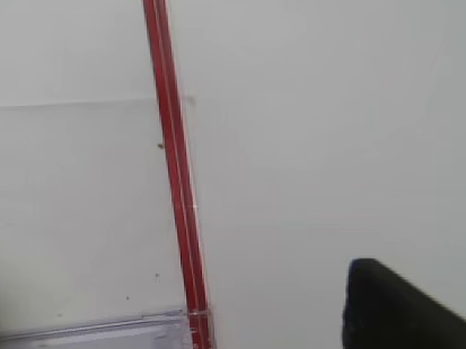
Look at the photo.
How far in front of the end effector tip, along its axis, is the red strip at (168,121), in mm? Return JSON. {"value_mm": 155}
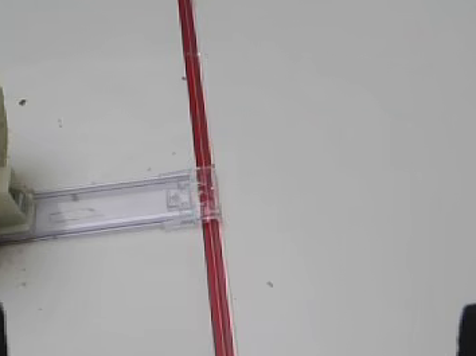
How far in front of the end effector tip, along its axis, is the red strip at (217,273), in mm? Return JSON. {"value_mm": 229}
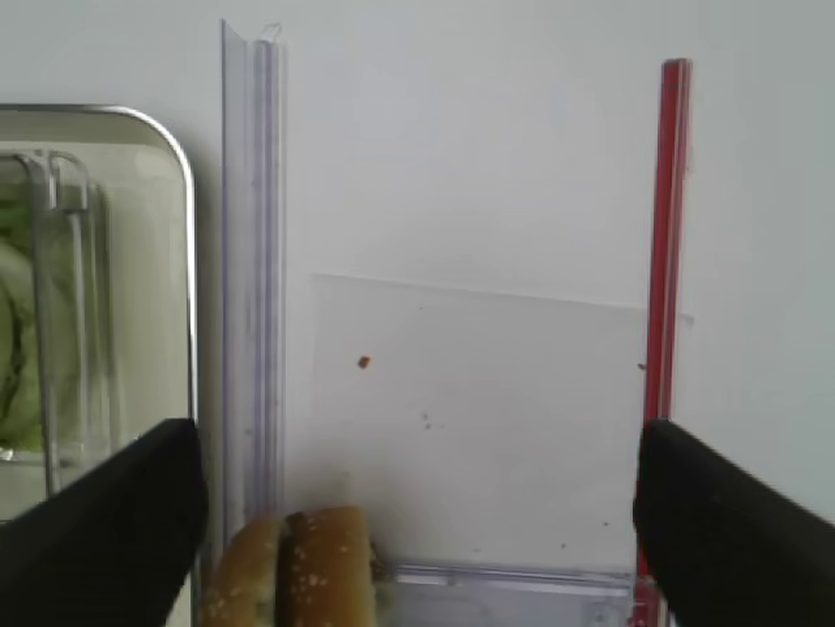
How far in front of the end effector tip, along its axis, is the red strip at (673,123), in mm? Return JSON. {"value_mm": 162}
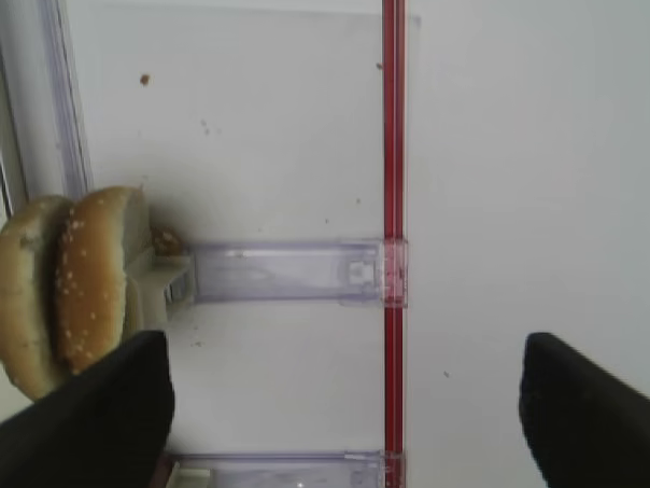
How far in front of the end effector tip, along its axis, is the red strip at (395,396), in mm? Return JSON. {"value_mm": 146}
